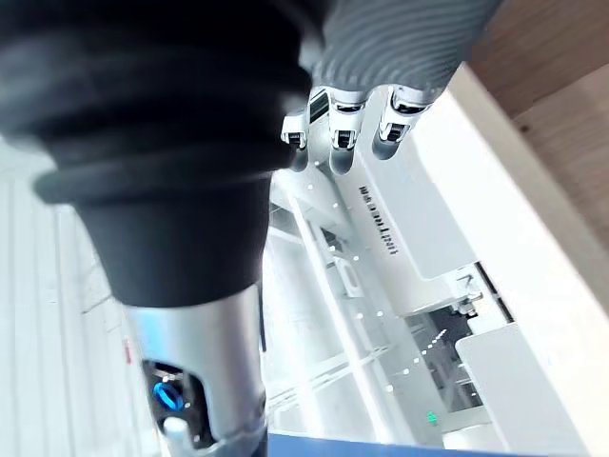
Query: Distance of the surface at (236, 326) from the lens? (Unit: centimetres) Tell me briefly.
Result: From the viewpoint of this photo, the surface at (236, 326) is 7.5 cm away.
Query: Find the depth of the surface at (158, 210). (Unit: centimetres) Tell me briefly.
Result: The surface at (158, 210) sits 6.8 cm from the camera.
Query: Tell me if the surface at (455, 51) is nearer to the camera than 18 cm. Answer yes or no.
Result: yes
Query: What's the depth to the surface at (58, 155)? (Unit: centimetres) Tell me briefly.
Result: The surface at (58, 155) has a depth from the camera of 5.0 cm.
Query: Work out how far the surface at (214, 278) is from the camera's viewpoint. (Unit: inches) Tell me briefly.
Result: The surface at (214, 278) has a depth from the camera of 2.8 in.
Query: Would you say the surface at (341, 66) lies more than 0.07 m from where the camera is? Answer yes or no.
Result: yes
